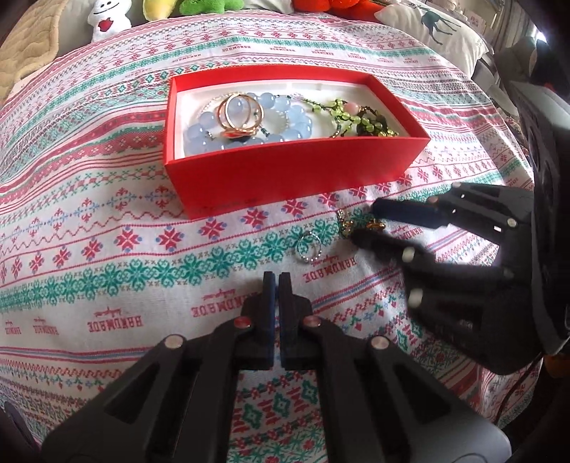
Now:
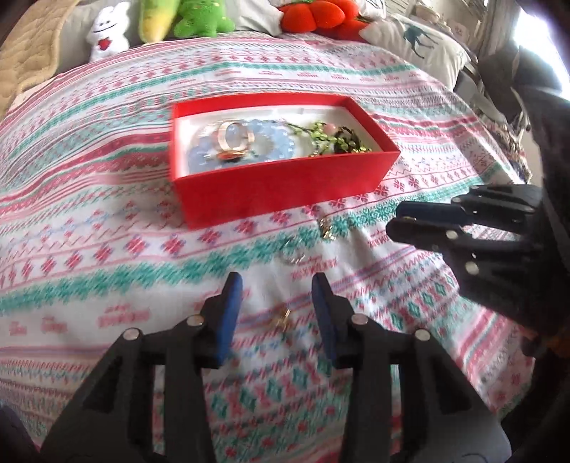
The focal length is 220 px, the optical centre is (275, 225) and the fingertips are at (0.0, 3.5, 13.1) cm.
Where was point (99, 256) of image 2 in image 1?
[87, 252]
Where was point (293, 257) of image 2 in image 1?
[308, 255]
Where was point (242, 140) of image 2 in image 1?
[251, 116]
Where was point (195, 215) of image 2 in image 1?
[194, 203]
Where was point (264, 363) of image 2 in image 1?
[271, 377]
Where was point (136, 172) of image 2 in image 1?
[131, 154]
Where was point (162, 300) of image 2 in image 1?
[157, 303]
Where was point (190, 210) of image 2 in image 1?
[188, 198]
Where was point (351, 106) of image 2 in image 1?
[373, 84]
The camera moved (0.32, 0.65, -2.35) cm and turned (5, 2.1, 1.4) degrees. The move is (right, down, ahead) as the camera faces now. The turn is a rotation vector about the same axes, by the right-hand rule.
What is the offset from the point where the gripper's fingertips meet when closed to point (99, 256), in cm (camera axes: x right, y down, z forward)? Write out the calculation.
Match in image 1: (87, 252)
Lens distortion: too large to triangulate
Depth by eye ~ 11.7 cm
Right of the camera ~ -12.5 cm
Down from the camera ~ 2.2 cm
Offset = (right, down, depth) - fingertips = (-12.5, 2.2, 11.7) - (0.0, 3.5, 13.1) = (-12.5, -1.3, -1.4) cm
Is that point where the fingertips would close? no
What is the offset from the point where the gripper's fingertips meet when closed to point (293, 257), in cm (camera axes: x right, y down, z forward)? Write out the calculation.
Match in image 1: (308, 255)
Lens distortion: small
Corrected for the turn = (308, 255) rotated by (-5, -2.1, -1.4) degrees = (301, 274)
Shift in y = 274 - 257 = 17 px
Pixels from centre = 274 - 225 = 49 px
Depth = (focal length * move down - pixels from centre * move ahead) / shift = (220 * 0.65 - 49 * (-2.35)) / 17 = (143 - (-115.15)) / 17 = 258.15 / 17 = 15.2 cm
Right of the camera = (x - centre x) * depth / focal length = (293 - 275) * 15.2 / 220 = 1.2 cm
Down from the camera = (y - centre y) * depth / focal length = (257 - 225) * 15.2 / 220 = 2.2 cm
Offset = (right, down, depth) - fingertips = (1.2, 2.2, 15.2) - (0.0, 3.5, 13.1) = (1.2, -1.3, 2.1) cm
Is that point where the fingertips would close? no
